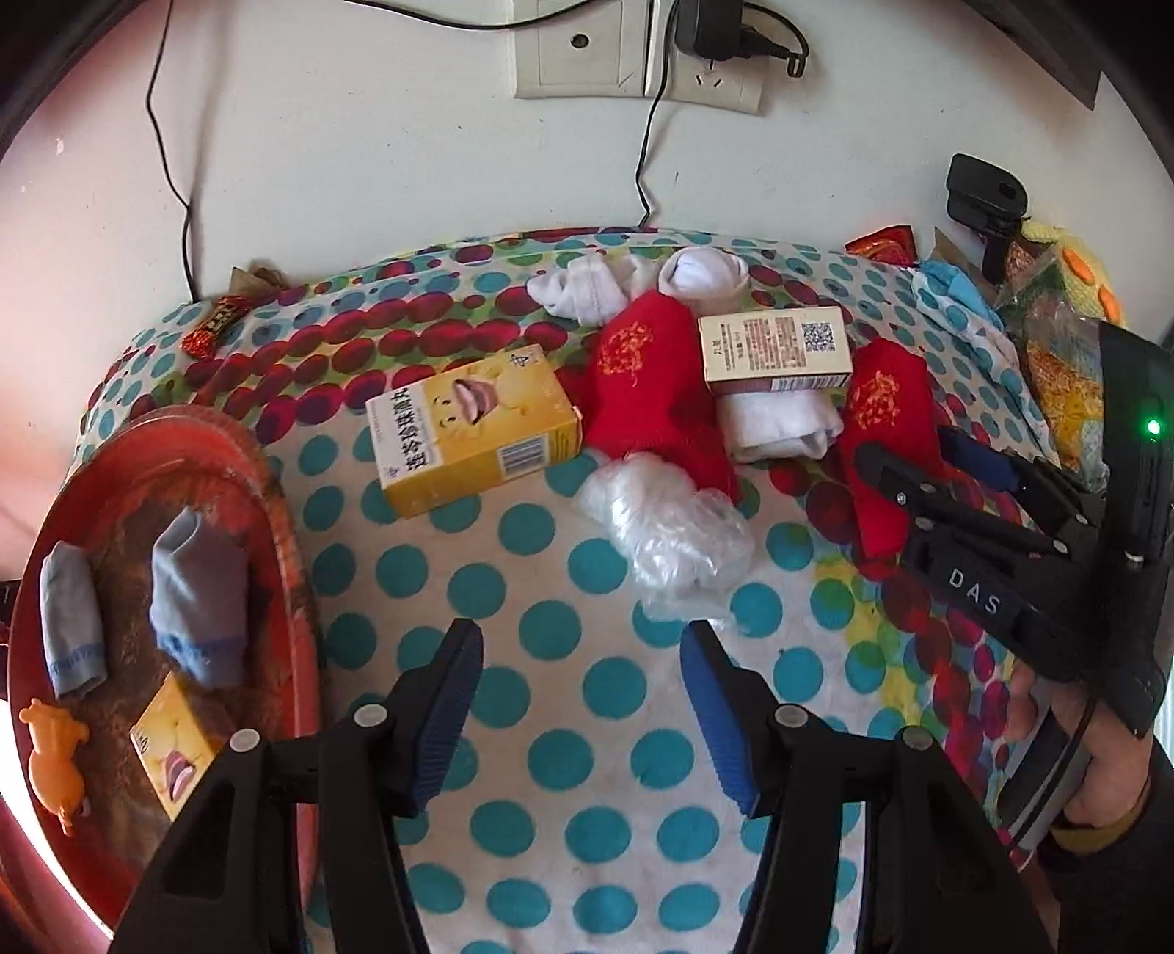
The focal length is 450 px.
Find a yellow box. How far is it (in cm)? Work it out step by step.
Location: (469, 434)
Edges: (375, 464), (565, 393)
Size in pixels = √((565 − 375)² + (464 − 393)²) = 203 px
Physical size ≈ 8.5 cm
Depth = focal length × physical size ÷ size in pixels = 450 × 8.5 ÷ 203 = 18.8 cm
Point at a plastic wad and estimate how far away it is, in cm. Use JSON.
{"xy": [668, 529], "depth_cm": 15.6}
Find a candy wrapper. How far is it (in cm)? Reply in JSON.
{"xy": [217, 326], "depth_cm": 24.0}
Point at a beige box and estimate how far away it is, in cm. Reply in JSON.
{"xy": [773, 348], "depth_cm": 15.8}
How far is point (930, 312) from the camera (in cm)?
28.0
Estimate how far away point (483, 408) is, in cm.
18.3
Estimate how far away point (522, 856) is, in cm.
13.1
